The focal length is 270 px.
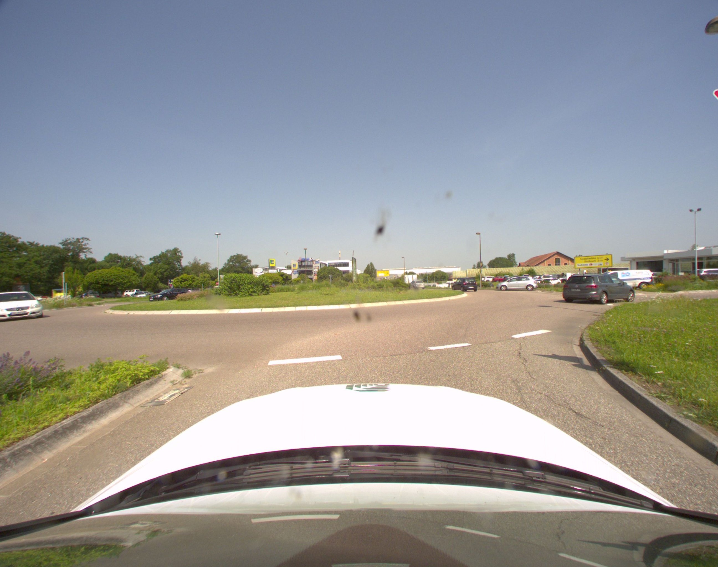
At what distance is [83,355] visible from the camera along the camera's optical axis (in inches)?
234

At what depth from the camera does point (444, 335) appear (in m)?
6.92

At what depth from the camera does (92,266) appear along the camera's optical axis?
75964mm

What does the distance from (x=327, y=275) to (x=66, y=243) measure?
65874 millimetres

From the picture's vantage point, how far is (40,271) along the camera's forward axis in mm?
62826

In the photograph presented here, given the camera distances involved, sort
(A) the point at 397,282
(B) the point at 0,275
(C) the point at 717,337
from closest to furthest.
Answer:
(C) the point at 717,337 < (A) the point at 397,282 < (B) the point at 0,275

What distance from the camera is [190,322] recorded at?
385 inches

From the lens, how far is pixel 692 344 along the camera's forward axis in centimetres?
486

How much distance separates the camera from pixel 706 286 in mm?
20974

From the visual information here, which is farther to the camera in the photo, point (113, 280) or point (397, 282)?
point (113, 280)

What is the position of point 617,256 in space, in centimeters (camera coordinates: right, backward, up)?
(1923, -2042, 190)

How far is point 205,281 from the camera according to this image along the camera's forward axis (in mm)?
73180

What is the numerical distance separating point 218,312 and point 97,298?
47.5 meters

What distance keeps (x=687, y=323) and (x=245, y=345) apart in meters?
11.1

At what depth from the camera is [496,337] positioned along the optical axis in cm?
658

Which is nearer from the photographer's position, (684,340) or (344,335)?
(684,340)

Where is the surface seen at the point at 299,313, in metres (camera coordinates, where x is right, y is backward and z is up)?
(-2.66, -11.11, -1.30)

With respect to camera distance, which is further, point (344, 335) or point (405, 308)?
point (405, 308)

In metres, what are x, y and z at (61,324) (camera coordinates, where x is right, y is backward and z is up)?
(-12.53, -11.11, -1.76)

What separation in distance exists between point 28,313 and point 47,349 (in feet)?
42.7

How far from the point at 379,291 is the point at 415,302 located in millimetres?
5188

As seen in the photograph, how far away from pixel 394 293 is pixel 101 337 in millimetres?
15356

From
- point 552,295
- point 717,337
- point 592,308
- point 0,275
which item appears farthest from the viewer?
point 0,275
